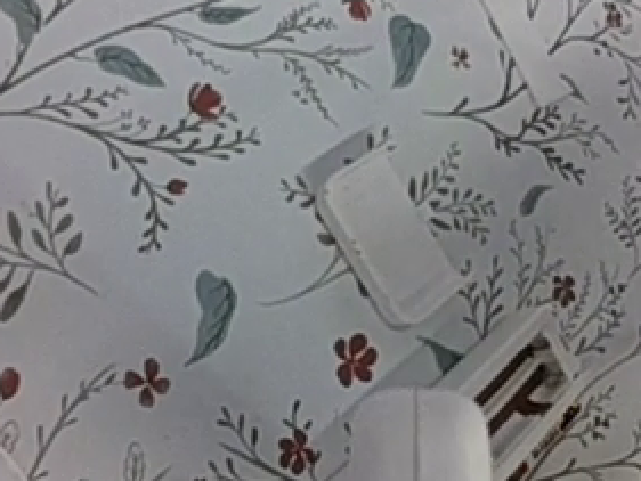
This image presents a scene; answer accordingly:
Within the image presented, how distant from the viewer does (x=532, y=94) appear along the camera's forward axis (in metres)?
0.32

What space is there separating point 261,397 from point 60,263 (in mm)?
69

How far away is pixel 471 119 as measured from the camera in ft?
0.97

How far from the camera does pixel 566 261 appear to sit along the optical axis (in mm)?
306

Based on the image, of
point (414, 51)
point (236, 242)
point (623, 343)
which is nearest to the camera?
point (236, 242)

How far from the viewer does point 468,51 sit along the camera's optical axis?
305 mm

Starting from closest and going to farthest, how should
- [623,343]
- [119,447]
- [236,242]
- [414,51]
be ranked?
[119,447] → [236,242] → [414,51] → [623,343]

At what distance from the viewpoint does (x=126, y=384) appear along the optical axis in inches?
8.10

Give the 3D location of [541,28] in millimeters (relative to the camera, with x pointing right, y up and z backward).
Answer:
(99, 97, -335)

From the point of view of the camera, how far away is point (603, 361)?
0.993 feet

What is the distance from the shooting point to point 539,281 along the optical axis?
294mm

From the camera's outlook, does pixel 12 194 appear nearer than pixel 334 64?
Yes

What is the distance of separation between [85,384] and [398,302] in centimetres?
10.5

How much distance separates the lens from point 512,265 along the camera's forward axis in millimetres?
289

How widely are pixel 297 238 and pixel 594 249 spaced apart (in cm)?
14.2

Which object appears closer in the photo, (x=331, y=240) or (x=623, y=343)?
(x=331, y=240)

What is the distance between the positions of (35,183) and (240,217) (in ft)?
0.21

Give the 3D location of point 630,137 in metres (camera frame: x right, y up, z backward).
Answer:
(0.148, 0.049, -0.350)

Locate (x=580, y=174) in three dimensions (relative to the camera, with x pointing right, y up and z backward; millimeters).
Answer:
(112, 29, -323)

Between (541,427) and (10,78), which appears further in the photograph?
(541,427)

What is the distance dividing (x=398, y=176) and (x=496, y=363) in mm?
73

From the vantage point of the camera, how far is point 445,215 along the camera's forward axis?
0.910 feet
